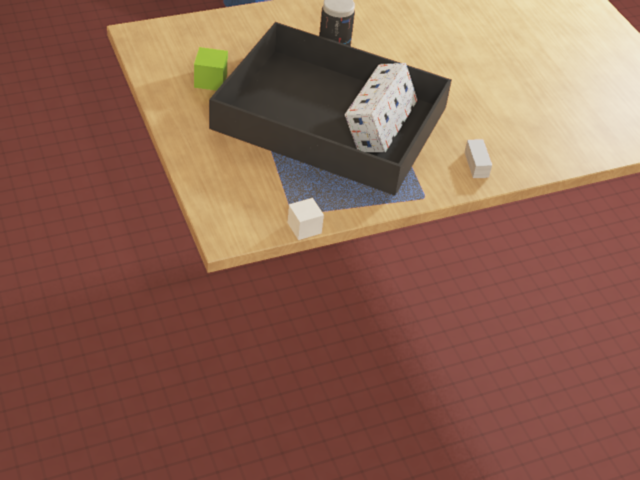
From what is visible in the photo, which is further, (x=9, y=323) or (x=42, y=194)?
(x=42, y=194)

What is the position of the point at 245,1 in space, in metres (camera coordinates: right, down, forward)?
(-0.256, -0.821, 3.674)

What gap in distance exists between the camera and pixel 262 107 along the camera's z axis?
2182 millimetres

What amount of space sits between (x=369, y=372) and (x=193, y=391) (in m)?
0.47

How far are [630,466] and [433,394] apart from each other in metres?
0.52

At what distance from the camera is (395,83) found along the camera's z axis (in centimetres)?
211.1

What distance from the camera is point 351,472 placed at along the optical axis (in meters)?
2.61

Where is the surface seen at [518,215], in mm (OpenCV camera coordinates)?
(611, -75, 3286)

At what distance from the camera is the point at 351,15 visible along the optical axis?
88.09 inches

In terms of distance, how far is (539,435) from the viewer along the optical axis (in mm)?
2731

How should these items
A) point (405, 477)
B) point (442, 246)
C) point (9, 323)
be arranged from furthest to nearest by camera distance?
point (442, 246) → point (9, 323) → point (405, 477)

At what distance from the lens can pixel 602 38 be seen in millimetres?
2456

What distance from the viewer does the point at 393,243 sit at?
10.368 ft

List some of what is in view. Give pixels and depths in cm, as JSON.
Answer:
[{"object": "block", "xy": [210, 68], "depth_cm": 217.3}, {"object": "box", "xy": [381, 108], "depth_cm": 206.1}]

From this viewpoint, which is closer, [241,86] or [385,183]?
[385,183]

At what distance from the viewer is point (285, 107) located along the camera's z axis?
218.8 cm

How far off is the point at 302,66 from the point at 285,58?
44mm

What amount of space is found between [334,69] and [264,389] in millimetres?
908
